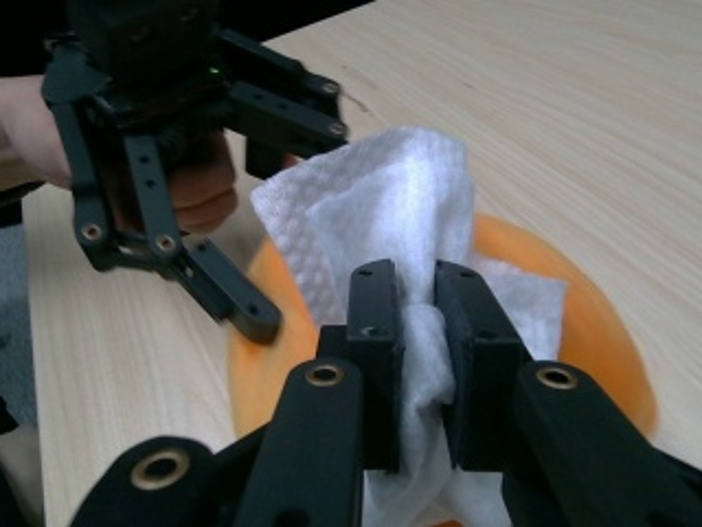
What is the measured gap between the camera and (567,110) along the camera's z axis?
33.3 cm

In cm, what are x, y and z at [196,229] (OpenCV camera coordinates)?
(-7.4, -1.6, 23.0)

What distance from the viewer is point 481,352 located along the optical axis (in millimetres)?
72

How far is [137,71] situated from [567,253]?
21.4 cm

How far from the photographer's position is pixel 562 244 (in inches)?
9.89

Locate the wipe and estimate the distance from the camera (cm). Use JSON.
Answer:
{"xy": [404, 220], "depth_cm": 10.8}

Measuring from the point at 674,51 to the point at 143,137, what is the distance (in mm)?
399

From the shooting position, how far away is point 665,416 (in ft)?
0.603

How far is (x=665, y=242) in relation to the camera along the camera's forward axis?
241mm

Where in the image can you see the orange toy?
[602, 330]

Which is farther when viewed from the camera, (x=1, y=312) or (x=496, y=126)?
(x=1, y=312)

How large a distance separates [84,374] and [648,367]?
267 mm

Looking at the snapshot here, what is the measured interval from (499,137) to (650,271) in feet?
0.454

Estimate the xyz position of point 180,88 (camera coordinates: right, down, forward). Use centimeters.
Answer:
(-6.3, -6.5, 17.9)

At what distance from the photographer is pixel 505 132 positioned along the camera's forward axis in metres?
0.327

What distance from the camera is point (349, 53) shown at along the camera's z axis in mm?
448

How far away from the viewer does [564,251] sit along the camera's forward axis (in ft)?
0.813

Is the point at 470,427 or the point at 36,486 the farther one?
the point at 36,486

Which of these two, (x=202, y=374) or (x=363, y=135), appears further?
(x=363, y=135)
